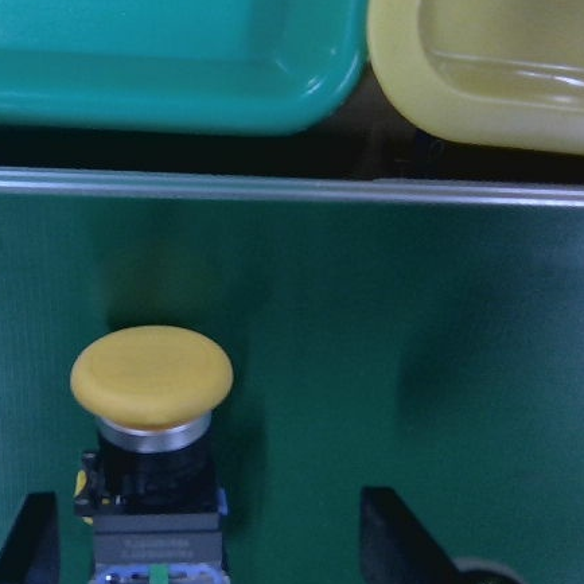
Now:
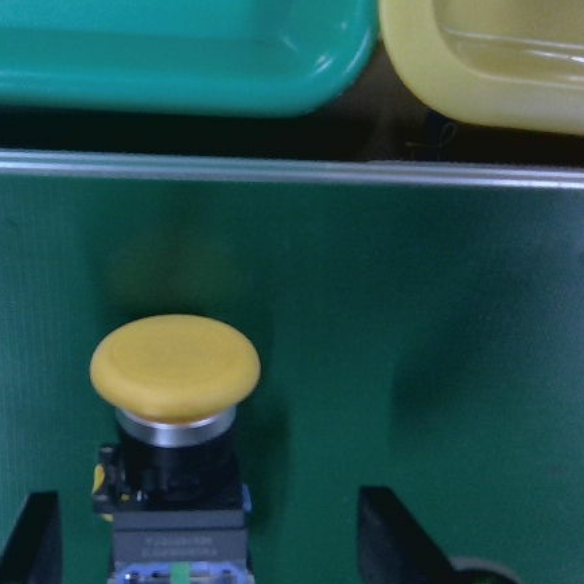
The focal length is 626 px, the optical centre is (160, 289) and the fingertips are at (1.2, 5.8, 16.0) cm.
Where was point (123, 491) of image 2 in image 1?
[103, 496]
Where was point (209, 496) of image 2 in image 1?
[185, 499]
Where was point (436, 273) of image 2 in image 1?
[421, 286]
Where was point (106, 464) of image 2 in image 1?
[89, 470]
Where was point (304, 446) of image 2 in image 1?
[281, 450]
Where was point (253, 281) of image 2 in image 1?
[235, 294]
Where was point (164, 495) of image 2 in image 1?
[142, 499]
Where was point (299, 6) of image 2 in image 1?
[291, 30]
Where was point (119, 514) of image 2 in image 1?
[99, 518]
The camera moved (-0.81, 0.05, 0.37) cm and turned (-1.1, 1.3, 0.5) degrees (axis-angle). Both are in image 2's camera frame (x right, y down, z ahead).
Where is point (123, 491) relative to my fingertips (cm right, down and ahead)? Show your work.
In image 1: (103, 496)
Lens distortion: small
With the camera's turn undone = (103, 496) rotated by (1.1, -1.3, -0.5) degrees = (91, 484)
Parallax in x = 91 - 123 = -32 px
Pixels from centre = 91 - 160 = -69 px
Depth = (focal length · move right - pixels from centre · move ahead) / parallax = (626 · (-0.81) - (-69) · 0.37) / (-32) = (-507.06 - (-25.53)) / (-32) = -481.53 / (-32) = 15.0 cm
Right of the camera = (x - centre x) · depth / focal length = (123 - 160) · 15.0 / 626 = -0.9 cm
Down from the camera = (y - centre y) · depth / focal length = (491 - 289) · 15.0 / 626 = 4.8 cm
From the fingertips = (right, down, depth) - fingertips = (-0.9, 4.8, 15.0) - (1.2, 5.8, 16.0) = (-2.1, -1.0, -1.0) cm
Between the fingers? maybe
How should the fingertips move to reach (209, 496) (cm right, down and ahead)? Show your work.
In image 1: (185, 499)
Lens distortion: small
With the camera's turn undone = (185, 499) rotated by (1.1, -1.3, -0.5) degrees = (172, 485)
Parallax in x = 172 - 209 = -37 px
Pixels from centre = 172 - 160 = 12 px
Depth = (focal length · move right - pixels from centre · move ahead) / parallax = (626 · (-0.81) - 12 · 0.37) / (-37) = (-507.06 - 4.44) / (-37) = -511.5 / (-37) = 13.8 cm
Right of the camera = (x - centre x) · depth / focal length = (209 - 160) · 13.8 / 626 = 1.1 cm
Down from the camera = (y - centre y) · depth / focal length = (496 - 289) · 13.8 / 626 = 4.6 cm
From the fingertips = (right, down, depth) - fingertips = (1.1, 4.6, 13.8) - (1.2, 5.8, 16.0) = (-0.1, -1.2, -2.2) cm
Between the fingers? maybe
